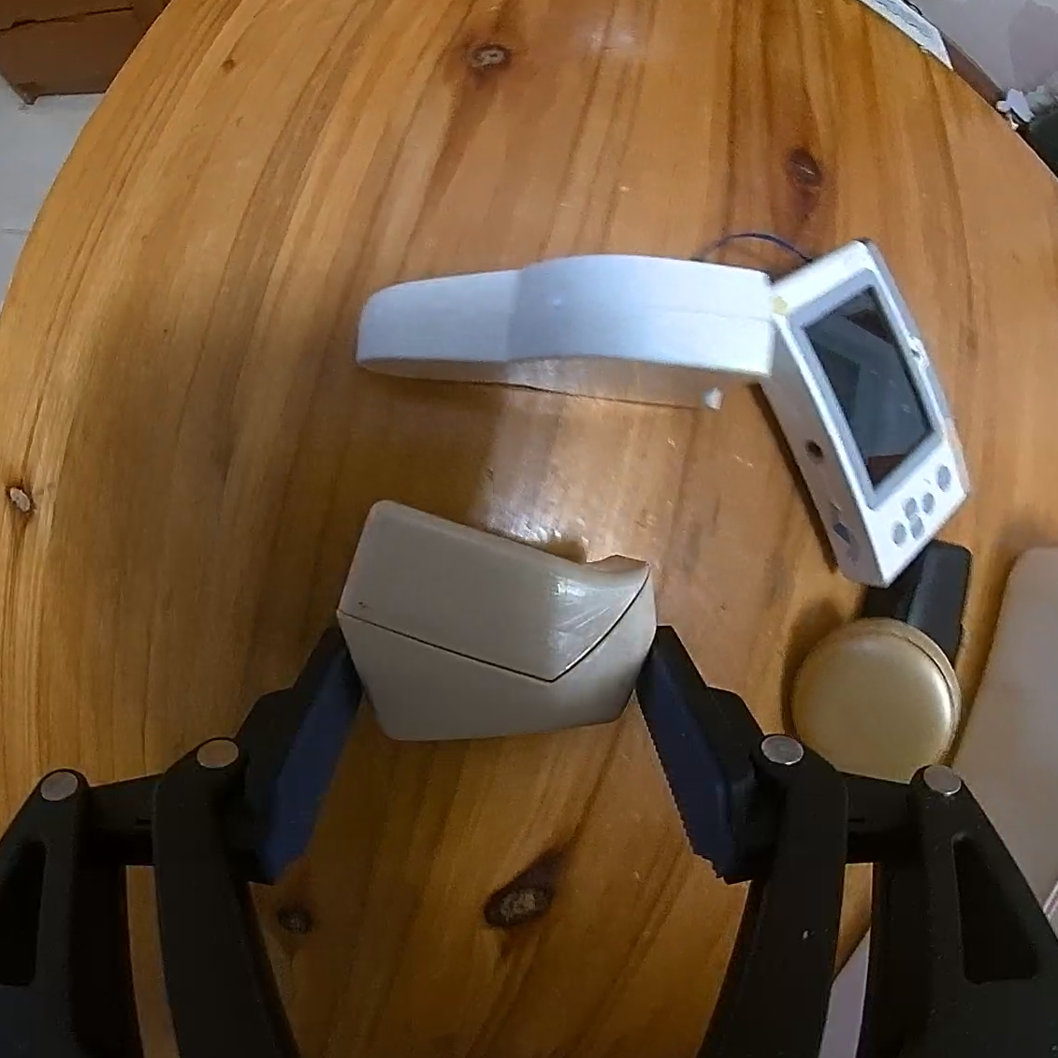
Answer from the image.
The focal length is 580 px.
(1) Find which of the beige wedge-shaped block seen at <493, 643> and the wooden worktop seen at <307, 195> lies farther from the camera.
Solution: the wooden worktop
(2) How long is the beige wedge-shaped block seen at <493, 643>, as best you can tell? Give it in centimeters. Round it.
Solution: approximately 6 centimeters
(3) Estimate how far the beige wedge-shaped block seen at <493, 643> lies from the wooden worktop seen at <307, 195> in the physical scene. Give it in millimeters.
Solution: approximately 123 millimeters
